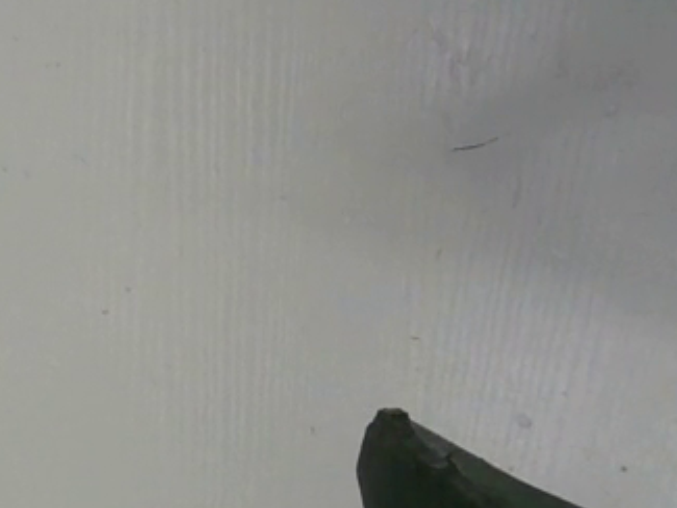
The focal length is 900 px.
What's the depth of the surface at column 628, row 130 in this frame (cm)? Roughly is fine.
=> I'd estimate 28 centimetres.
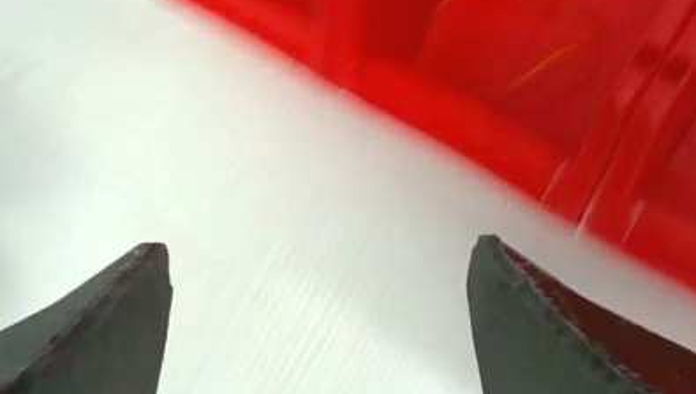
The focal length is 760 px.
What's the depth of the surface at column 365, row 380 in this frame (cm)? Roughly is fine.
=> I'd estimate 33 centimetres.
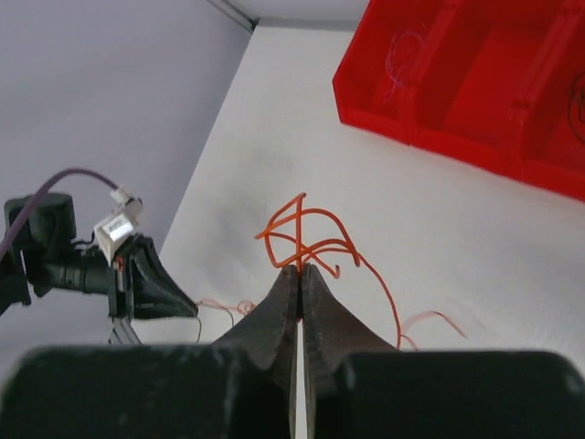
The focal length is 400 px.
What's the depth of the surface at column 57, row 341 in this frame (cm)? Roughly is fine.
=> I'd estimate 87 centimetres.
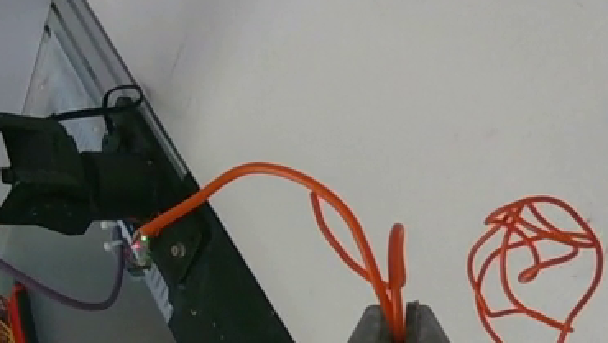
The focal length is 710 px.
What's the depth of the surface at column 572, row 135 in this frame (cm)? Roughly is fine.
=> I'd estimate 35 centimetres.
